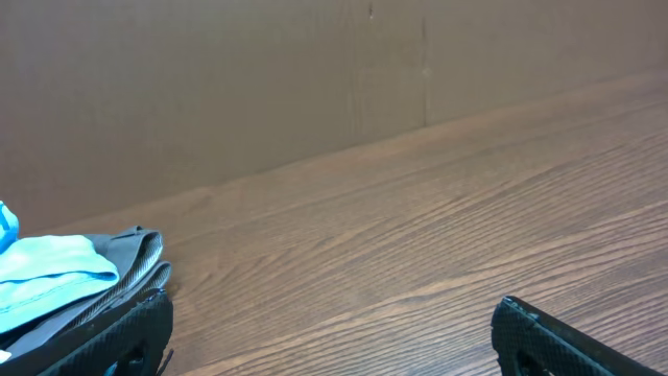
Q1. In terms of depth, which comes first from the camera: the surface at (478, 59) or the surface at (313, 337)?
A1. Of the surface at (478, 59) and the surface at (313, 337), the camera is closer to the surface at (313, 337).

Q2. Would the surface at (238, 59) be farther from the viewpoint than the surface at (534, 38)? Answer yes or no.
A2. no

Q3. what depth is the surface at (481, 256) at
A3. The distance between the camera and the surface at (481, 256) comes out to 34.7 cm.

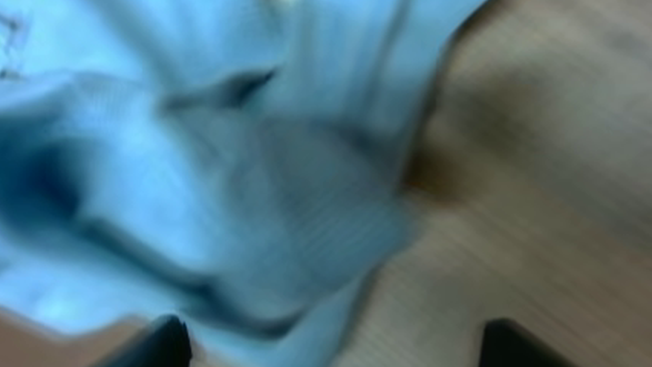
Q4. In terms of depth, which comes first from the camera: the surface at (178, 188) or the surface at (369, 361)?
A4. Of the surface at (178, 188) and the surface at (369, 361), the camera is closer to the surface at (178, 188).

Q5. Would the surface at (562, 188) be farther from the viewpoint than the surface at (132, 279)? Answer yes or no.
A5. yes

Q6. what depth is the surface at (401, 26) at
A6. The distance between the camera and the surface at (401, 26) comes out to 11.6 cm.

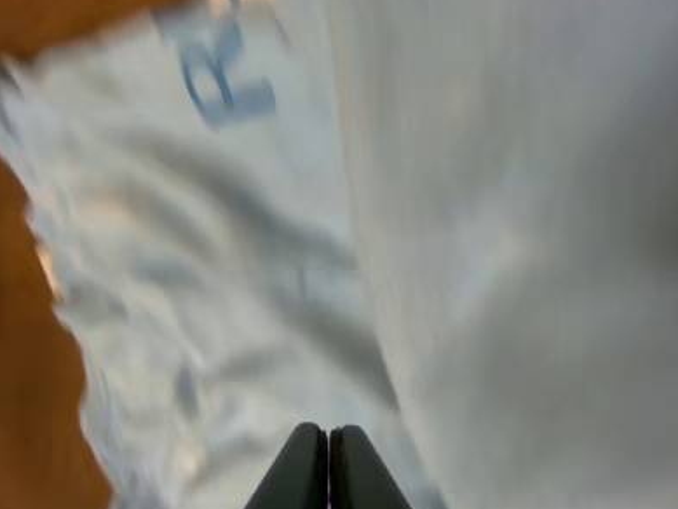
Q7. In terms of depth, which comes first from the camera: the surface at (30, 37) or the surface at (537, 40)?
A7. Of the surface at (30, 37) and the surface at (537, 40), the camera is closer to the surface at (537, 40).

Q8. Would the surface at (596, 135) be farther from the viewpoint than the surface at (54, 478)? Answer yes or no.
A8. no

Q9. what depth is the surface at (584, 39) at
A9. The distance between the camera and the surface at (584, 39) comes out to 13.0 cm.

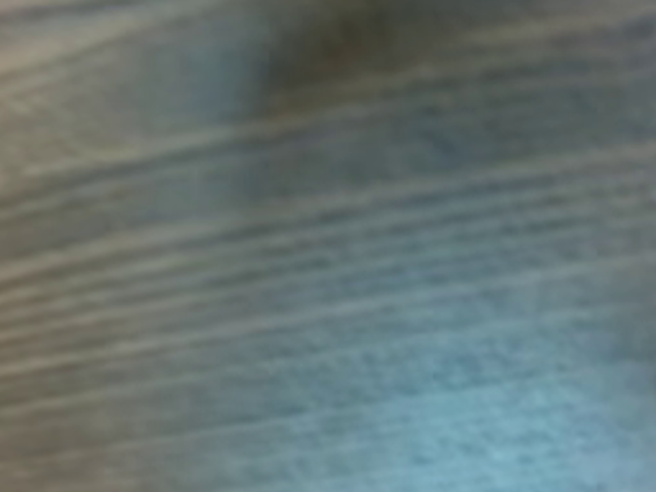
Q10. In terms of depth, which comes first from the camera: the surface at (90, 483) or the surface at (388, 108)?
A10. Of the surface at (90, 483) and the surface at (388, 108), the camera is closer to the surface at (388, 108).

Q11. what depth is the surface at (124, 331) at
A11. The distance between the camera and the surface at (124, 331) comes out to 16.4 cm.

